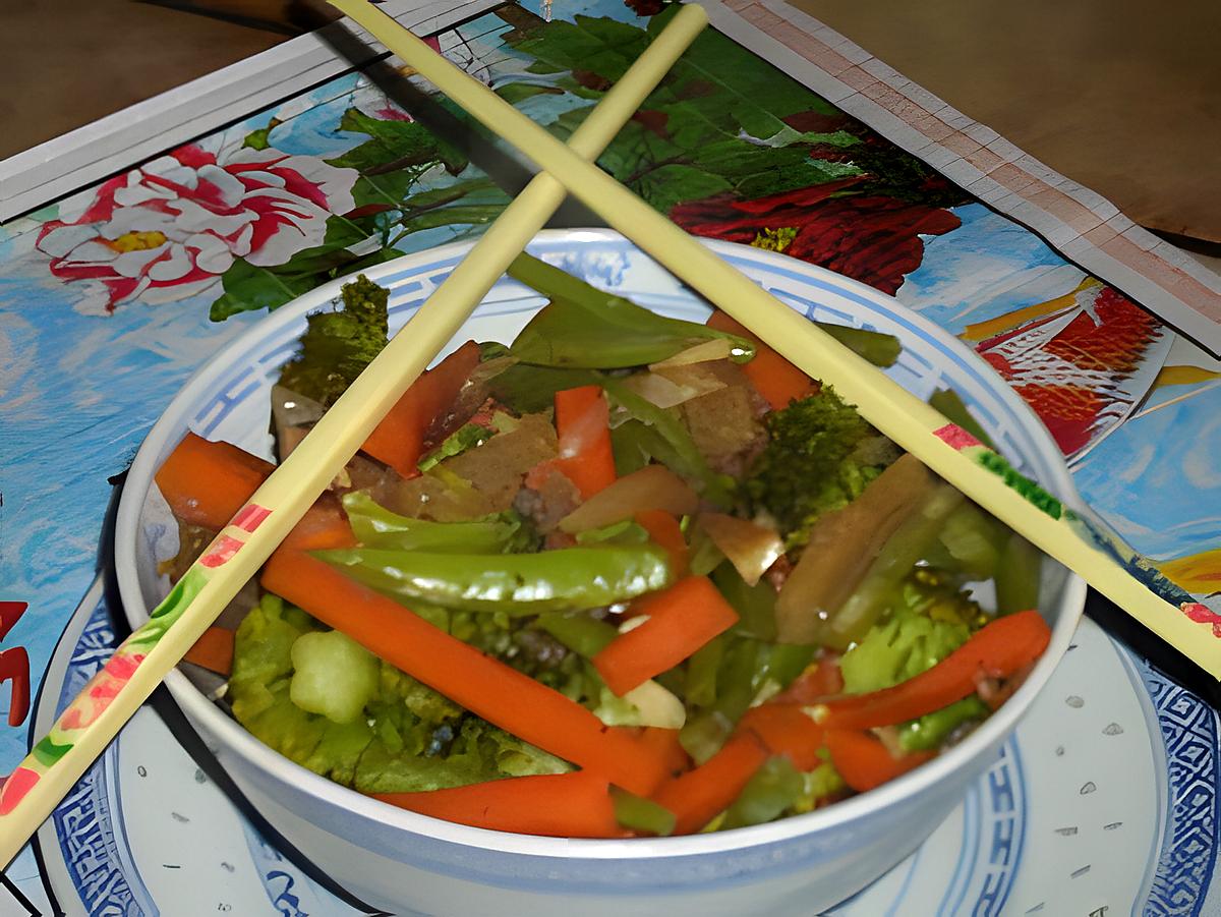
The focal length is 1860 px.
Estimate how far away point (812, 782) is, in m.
0.275
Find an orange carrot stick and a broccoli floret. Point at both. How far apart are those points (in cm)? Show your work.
Orange carrot stick: at (464, 671), depth ≈ 28.2 cm
Broccoli floret: at (812, 463), depth ≈ 30.9 cm
Offset in the image plane ≈ 6.4 cm
Depth offset = 30.9 − 28.2 = 2.7 cm
Distance = √(offset in the image plane² + depth offset²) = √(6.4² + 2.7²) = 6.9 cm
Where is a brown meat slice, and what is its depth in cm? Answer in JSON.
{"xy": [506, 459], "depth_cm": 31.2}
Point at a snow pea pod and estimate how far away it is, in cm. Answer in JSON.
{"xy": [509, 578], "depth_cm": 29.3}
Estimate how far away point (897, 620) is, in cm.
29.7
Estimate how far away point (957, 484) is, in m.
0.300
